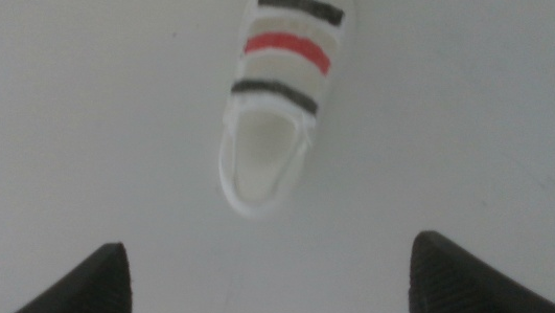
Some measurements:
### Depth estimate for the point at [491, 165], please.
250 mm

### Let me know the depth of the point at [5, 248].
282 mm

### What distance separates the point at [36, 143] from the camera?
273 mm

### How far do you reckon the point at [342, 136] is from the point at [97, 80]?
141 mm

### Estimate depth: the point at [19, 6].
264 mm

